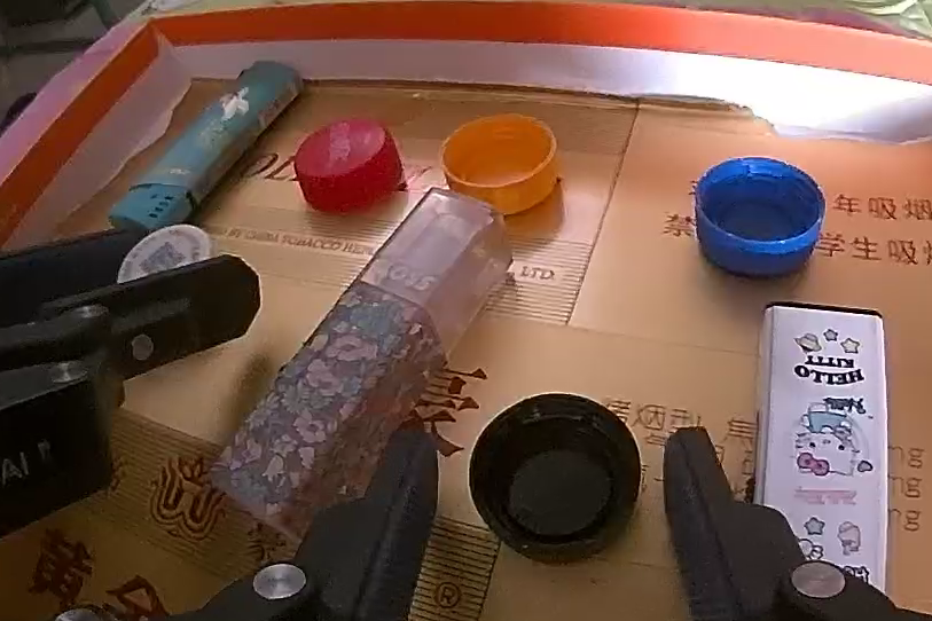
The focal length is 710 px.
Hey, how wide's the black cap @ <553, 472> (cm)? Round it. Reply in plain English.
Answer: 3 centimeters wide.
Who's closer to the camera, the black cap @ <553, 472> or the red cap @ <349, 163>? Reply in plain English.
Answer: It's the black cap.
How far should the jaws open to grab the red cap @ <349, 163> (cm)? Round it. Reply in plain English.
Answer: Just about 3 centimeters.
